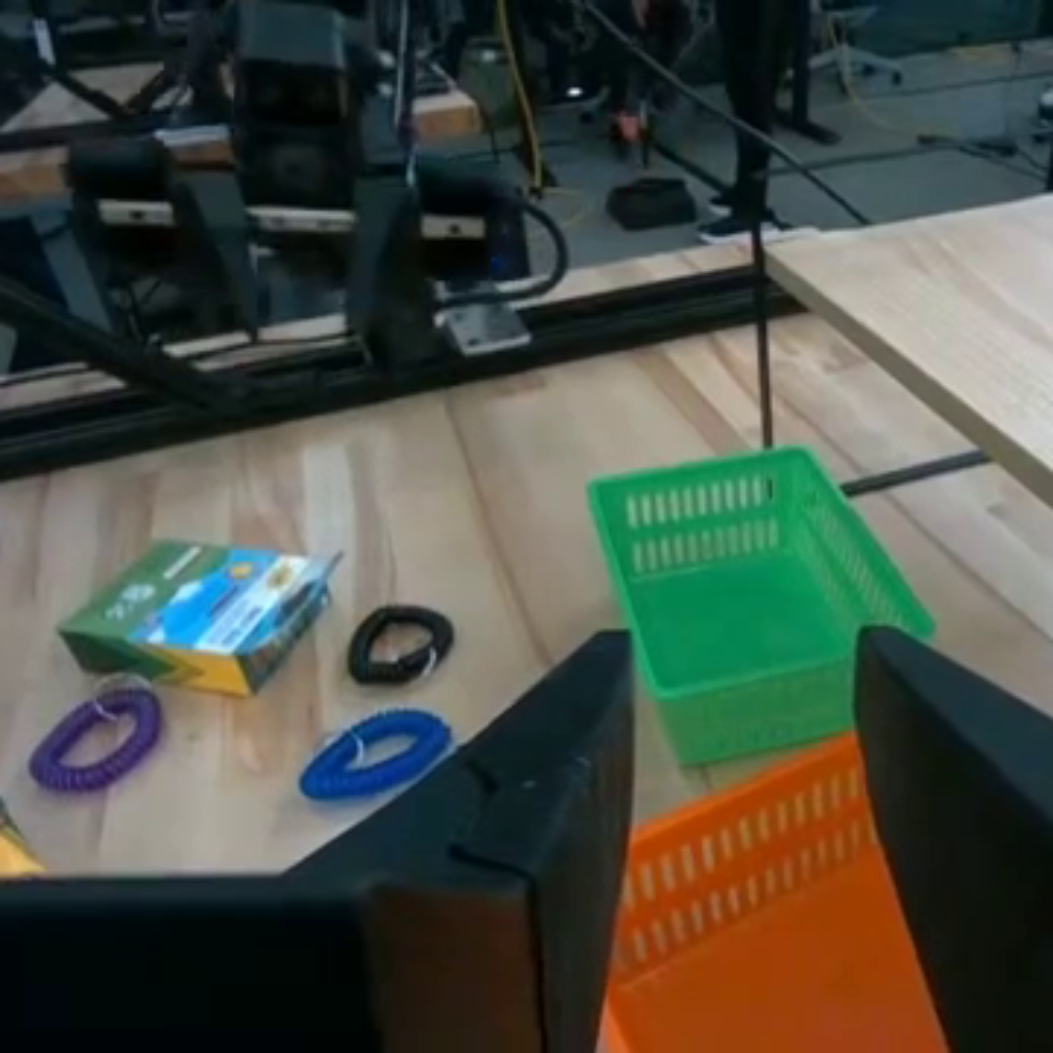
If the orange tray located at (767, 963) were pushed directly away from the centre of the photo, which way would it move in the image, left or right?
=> right
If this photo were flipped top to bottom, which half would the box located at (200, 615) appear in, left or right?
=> left
